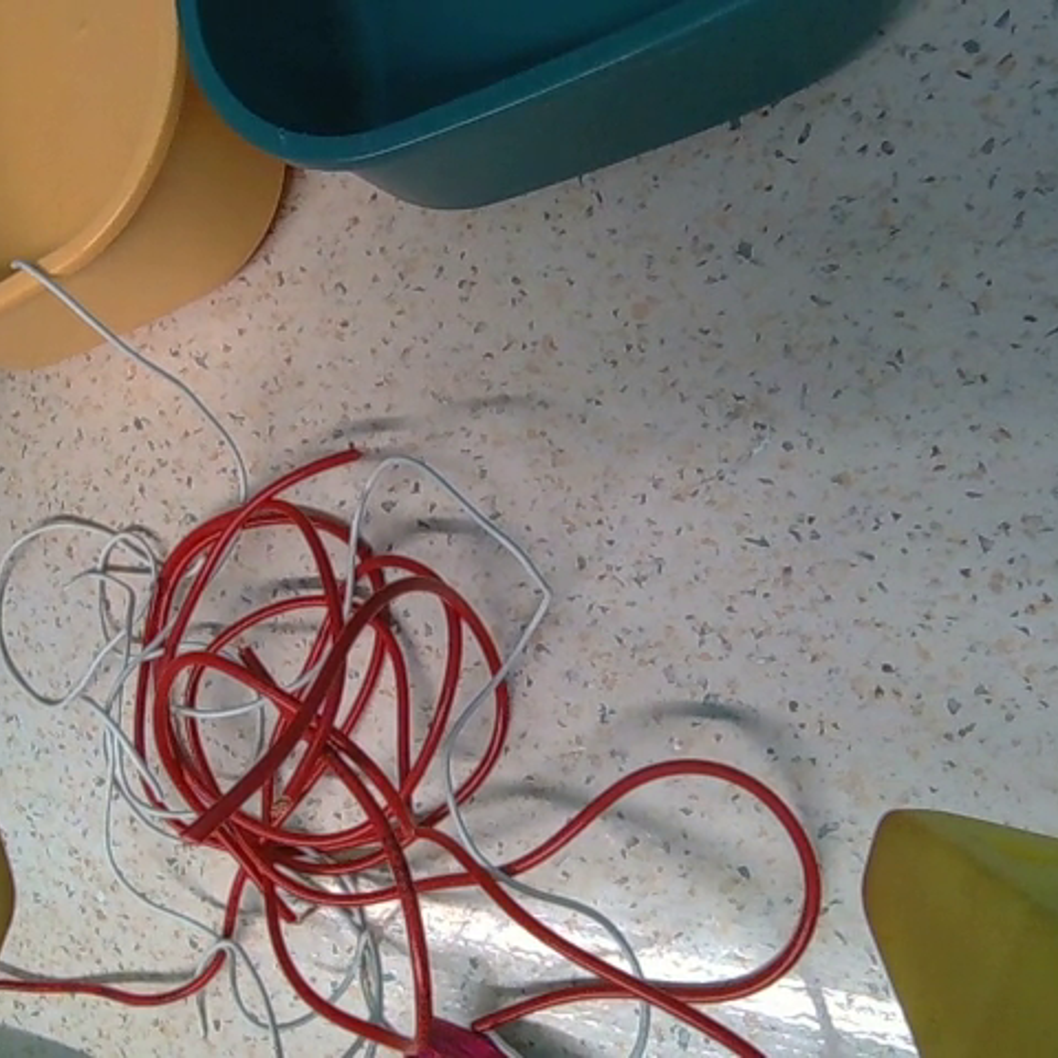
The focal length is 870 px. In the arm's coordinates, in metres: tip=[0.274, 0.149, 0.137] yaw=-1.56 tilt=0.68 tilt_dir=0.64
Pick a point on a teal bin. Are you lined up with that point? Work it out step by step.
Teal bin: at (459, 104)
Where the gripper would land, going straight down: (662, 714)
Offset right in the picture ≈ -0.021 m
Offset up in the picture ≈ 0.120 m
Picture right, in the arm's axes = (cos(yaw), sin(yaw)) = (cos(-1.56), sin(-1.56)) = (0.011, -1.000)
Picture up, in the arm's axes = (-sin(yaw), cos(yaw)) = (1.000, 0.011)
Move = offset right × picture right + offset up × picture up = -0.021 × (0.011, -1.000) + 0.120 × (1.000, 0.011) = (0.120, 0.022) m
New position = tip + move = (0.274, 0.149) + (0.120, 0.022) = (0.394, 0.171) m
Distance to move = √(0.120² + 0.022²) = 0.122 m
Lined up (within 0.02 m)? 0.122 ≥ 0.02, so no
